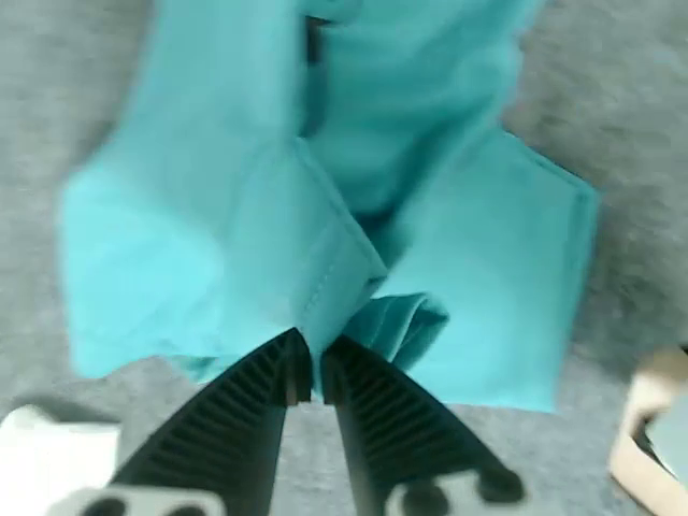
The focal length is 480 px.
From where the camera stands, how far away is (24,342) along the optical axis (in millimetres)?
268

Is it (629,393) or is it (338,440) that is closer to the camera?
(629,393)

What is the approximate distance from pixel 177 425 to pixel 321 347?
45mm

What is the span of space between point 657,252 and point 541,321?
0.055m

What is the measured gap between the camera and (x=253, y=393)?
104 millimetres

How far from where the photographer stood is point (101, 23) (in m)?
0.208

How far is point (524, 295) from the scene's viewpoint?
0.718ft

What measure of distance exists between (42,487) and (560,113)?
324mm

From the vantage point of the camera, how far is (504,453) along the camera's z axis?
0.816 ft

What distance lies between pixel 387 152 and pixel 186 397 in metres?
0.170

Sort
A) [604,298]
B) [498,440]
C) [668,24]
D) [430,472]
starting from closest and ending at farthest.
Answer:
[430,472]
[668,24]
[604,298]
[498,440]

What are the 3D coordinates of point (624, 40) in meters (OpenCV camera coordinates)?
(0.107, -0.083, 0.184)

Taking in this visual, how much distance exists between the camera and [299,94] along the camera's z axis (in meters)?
0.201

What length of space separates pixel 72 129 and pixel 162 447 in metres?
0.191

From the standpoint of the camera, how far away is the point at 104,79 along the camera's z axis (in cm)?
21.6

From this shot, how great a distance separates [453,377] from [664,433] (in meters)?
0.087

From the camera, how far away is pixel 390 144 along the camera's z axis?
20.7 cm

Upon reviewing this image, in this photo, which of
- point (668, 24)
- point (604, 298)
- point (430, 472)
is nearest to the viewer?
point (430, 472)

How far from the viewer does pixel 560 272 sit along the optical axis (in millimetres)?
215

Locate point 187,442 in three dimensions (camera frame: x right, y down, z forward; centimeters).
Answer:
(-2.8, 3.4, 9.0)

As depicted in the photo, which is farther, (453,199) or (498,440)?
(498,440)

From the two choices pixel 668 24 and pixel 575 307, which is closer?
pixel 668 24

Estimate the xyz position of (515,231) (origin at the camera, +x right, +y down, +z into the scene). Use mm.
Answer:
(75, -12, 211)
